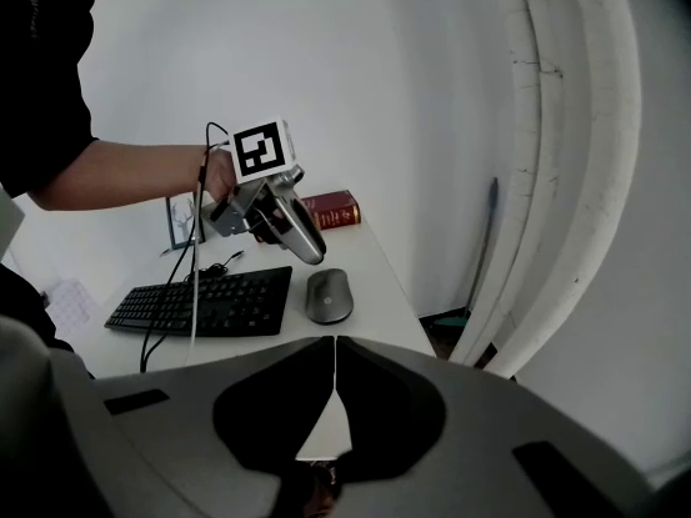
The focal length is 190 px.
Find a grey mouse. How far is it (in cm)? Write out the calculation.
Pixel: (328, 295)
Opposite edges: (305, 302), (350, 292)
Apparent size = sqrt((350 - 305)^2 + (302 - 292)^2) = 46 px
Real size: about 6.2 cm
Distance = focal length * real size / apparent size = 190 * 6.2 / 46 = 25.6 cm
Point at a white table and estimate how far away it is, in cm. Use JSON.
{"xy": [367, 267], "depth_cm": 30.7}
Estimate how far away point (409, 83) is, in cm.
45.0
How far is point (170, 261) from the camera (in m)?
0.473
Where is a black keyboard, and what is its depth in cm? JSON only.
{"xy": [205, 302], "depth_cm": 25.7}
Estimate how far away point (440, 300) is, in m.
0.896
